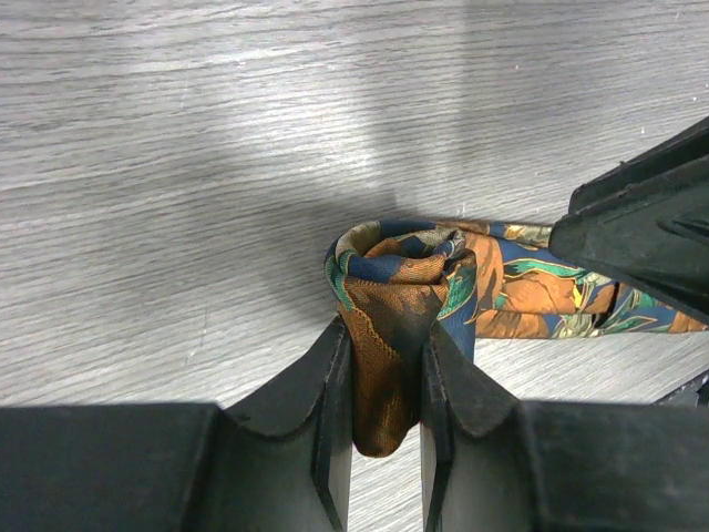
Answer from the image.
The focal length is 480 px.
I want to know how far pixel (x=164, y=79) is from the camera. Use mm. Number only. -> 140
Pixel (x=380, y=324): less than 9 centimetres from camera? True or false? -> False.
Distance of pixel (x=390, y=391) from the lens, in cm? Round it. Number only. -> 12
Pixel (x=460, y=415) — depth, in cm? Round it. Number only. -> 7
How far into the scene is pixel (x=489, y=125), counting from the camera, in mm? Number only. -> 196
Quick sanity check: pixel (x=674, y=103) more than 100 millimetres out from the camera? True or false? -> True.
